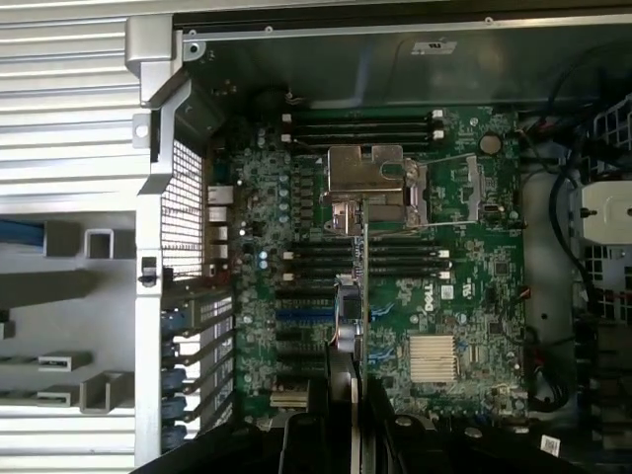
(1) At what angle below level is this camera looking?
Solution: approximately 84 degrees
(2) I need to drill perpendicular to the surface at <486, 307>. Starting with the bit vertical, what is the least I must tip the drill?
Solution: approximately 2 degrees
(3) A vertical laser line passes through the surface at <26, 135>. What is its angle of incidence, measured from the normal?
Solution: approximately 0 degrees
